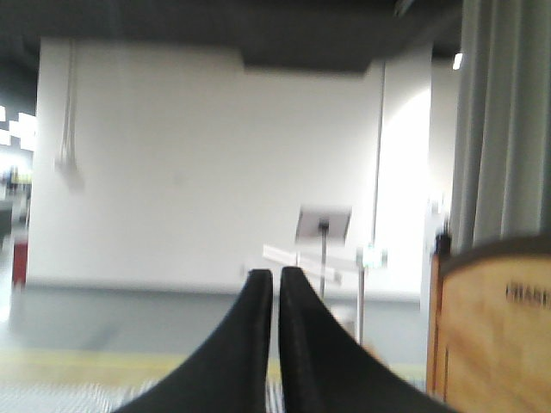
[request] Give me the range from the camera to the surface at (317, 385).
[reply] about 2.6 inches
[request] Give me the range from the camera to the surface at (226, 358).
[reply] about 2.9 inches
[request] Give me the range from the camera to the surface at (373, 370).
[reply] about 2.8 inches
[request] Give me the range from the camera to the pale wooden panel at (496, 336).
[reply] about 46.9 inches
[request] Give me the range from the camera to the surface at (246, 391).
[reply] about 2.5 inches
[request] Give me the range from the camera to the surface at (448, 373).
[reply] about 57.8 inches
